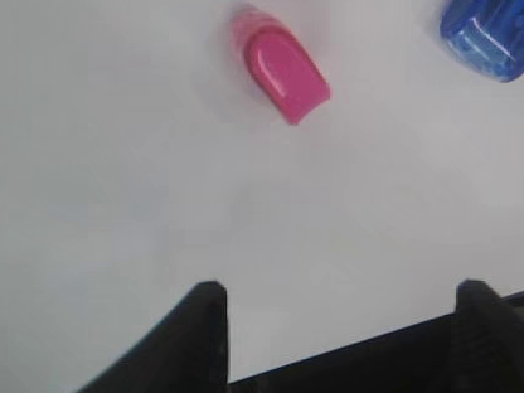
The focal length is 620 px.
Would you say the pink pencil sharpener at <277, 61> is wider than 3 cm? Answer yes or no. No
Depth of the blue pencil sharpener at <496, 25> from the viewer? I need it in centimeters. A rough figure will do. I'd estimate 23 cm.
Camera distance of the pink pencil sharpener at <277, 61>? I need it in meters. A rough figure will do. About 0.19 m.
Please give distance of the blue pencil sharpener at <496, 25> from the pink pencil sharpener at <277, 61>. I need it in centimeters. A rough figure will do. It comes to 9 cm.
